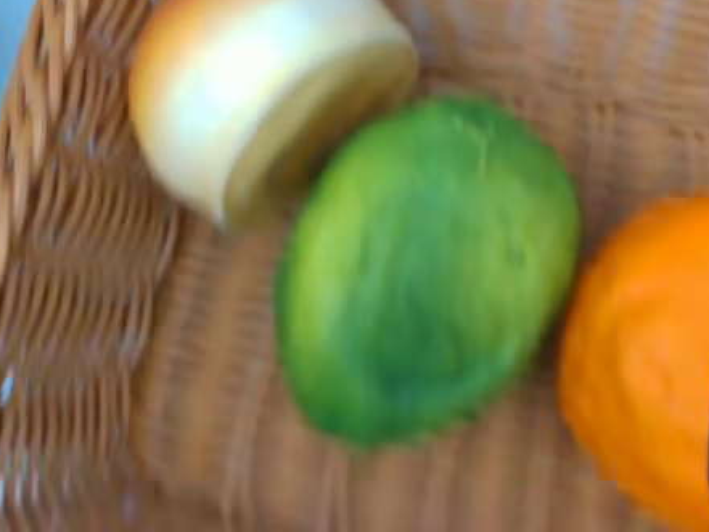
Could a parallel gripper set to 40 millimeters close around the mango?
A. No B. Yes
Answer:
A.
Compute the depth of the mango in camera coordinates.
A. 81 millimeters B. 333 millimeters C. 208 millimeters D. 130 millimeters
Answer:
C.
